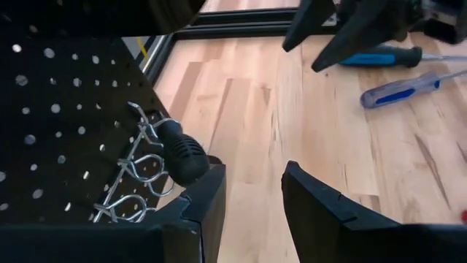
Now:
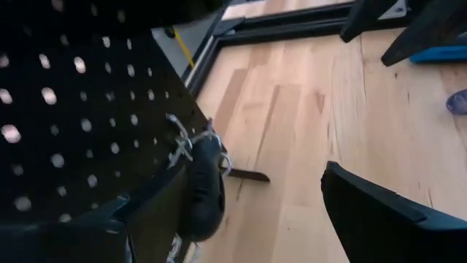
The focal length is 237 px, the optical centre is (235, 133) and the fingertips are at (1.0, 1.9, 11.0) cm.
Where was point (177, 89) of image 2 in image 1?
[139, 78]
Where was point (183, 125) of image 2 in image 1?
[144, 111]
